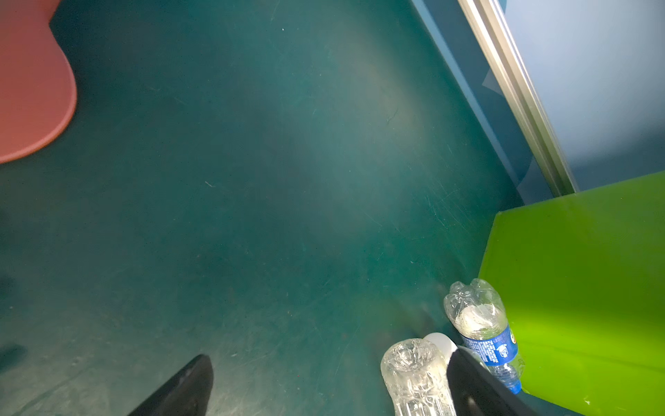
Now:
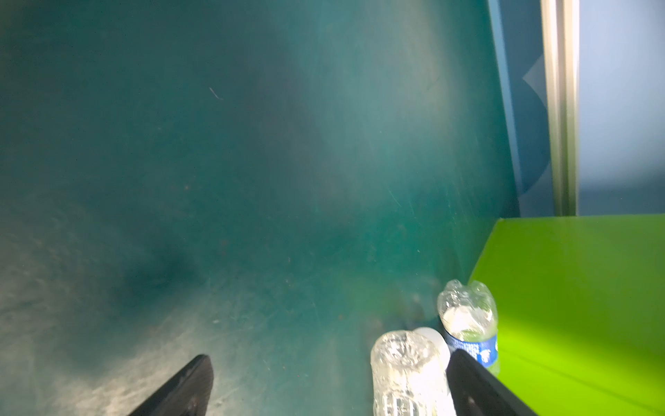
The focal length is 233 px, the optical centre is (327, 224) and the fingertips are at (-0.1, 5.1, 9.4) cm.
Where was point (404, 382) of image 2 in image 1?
[413, 386]
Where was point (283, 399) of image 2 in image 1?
out of view
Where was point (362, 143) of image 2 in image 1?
[334, 185]
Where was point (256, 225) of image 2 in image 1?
[254, 271]
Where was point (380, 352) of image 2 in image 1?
[389, 362]
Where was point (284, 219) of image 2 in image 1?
[277, 262]
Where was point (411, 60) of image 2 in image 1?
[367, 106]
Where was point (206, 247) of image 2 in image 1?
[218, 297]
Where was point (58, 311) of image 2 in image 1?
[121, 363]
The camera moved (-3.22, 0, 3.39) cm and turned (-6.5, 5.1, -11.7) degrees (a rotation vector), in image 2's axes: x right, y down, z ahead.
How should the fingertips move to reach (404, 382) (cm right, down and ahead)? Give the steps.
Match in image 1: (413, 386)
Lens distortion: small
Corrected for the turn = (413, 386) rotated by (6.5, -5.1, 11.7) degrees = (357, 357)
Disparity in x = 357 - 404 = -47 px
Pixels from centre = 357 - 327 = 30 px
Depth = (focal length × move right - pixels from centre × move ahead) / disparity = (233 × (-3.22) - 30 × 3.39) / (-47) = (-750.26 - 101.7) / (-47) = -851.96 / (-47) = 18.1 cm
Right of the camera ≈ 6.0 cm
Down from the camera ≈ 11.4 cm
From the fingertips = (right, down, depth) - fingertips = (6.0, 11.4, 18.1) - (-0.1, 5.1, 9.4) = (6.1, 6.3, 8.7) cm
If I closed now, would that point be between the fingertips? no
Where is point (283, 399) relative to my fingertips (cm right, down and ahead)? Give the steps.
Match in image 1: out of view, so can't triangulate
Estimated depth ≈ 16.4 cm
Right of the camera ≈ -3.1 cm
Down from the camera ≈ 11.5 cm
From the fingertips = (right, down, depth) - fingertips = (-3.1, 11.5, 16.4) - (-0.1, 5.1, 9.4) = (-3.0, 6.4, 7.0) cm
If I closed now, would that point be between the fingertips? no
